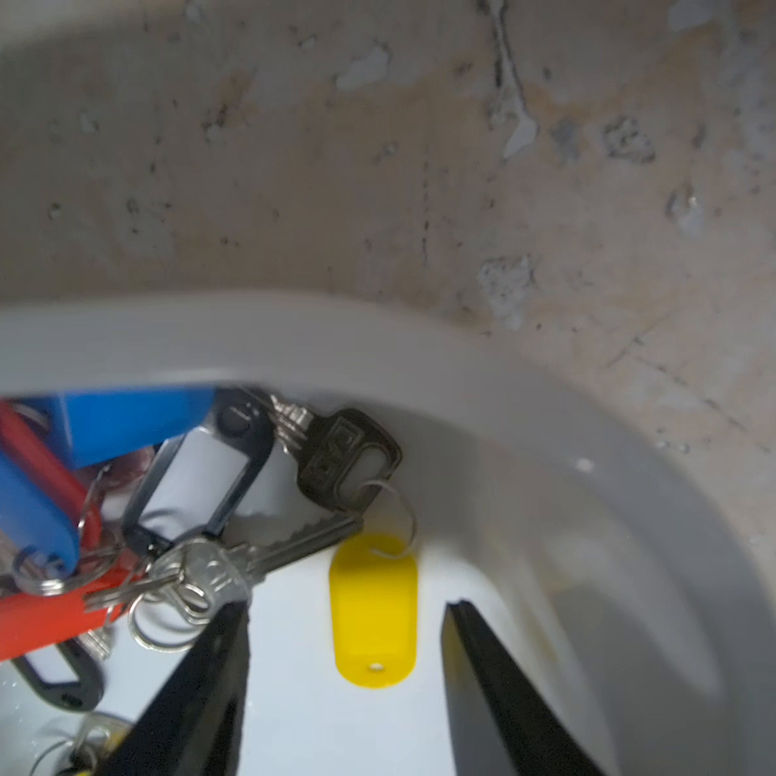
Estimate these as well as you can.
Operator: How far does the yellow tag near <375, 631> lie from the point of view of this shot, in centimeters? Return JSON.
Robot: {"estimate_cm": 11.0}
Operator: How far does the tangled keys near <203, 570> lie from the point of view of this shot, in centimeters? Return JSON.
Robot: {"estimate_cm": 11.1}
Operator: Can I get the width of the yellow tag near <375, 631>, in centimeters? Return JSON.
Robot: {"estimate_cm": 2.2}
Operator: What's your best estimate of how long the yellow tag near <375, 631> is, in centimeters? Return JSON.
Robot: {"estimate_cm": 4.0}
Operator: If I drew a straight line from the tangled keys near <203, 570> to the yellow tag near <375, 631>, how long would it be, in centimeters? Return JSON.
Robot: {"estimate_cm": 4.6}
